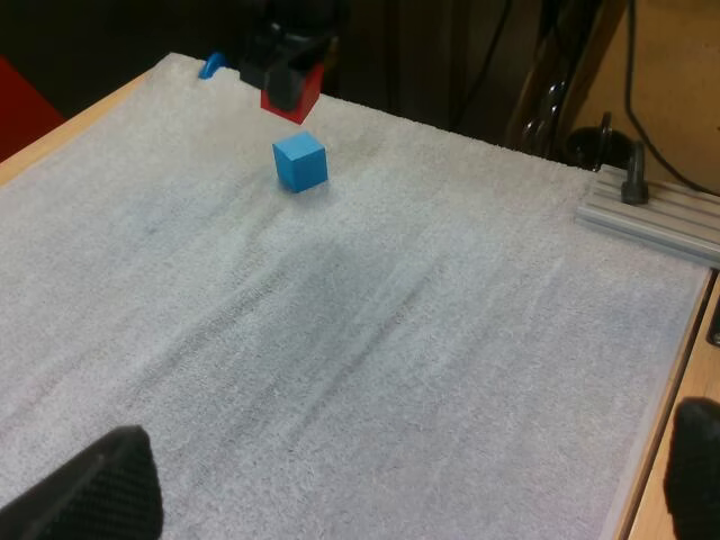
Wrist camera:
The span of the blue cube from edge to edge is 4.2 cm.
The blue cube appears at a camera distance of 56.1 cm.
